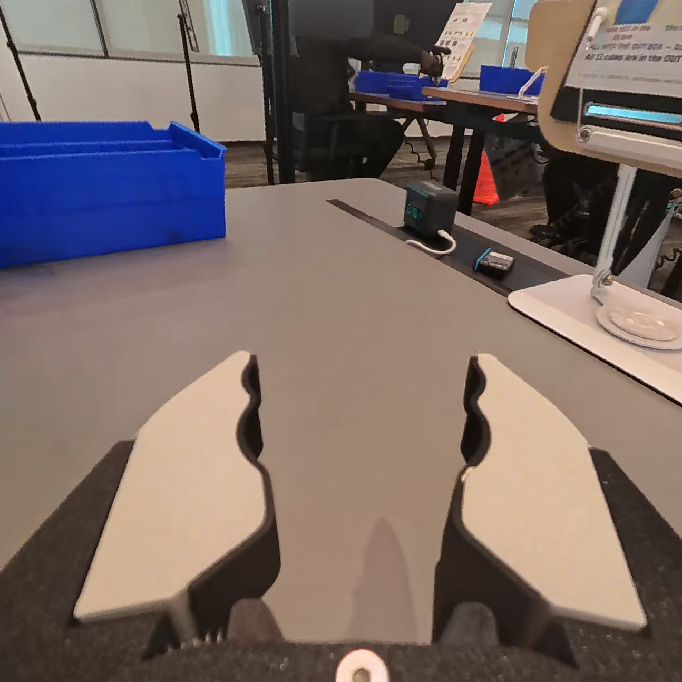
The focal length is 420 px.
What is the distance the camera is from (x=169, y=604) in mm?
58

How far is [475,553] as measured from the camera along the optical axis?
6.4 cm

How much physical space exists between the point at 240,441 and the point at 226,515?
0.77 inches

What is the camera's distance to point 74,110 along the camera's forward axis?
4.326 metres

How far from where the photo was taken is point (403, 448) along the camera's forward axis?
26.6 cm

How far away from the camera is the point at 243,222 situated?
62.4cm

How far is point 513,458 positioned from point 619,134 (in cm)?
37.5

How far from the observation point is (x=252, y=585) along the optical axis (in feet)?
0.225

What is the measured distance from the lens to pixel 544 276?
51.2 centimetres

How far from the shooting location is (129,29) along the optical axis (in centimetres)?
438.2

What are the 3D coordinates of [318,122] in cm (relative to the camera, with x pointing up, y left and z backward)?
(112.1, 11.1, -237.6)

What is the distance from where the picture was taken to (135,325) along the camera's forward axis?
0.381 metres

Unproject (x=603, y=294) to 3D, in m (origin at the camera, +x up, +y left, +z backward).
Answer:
(0.048, -0.289, -0.458)

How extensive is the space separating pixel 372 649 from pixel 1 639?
0.160ft

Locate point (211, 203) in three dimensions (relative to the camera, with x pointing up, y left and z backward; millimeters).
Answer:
(158, 151, -535)
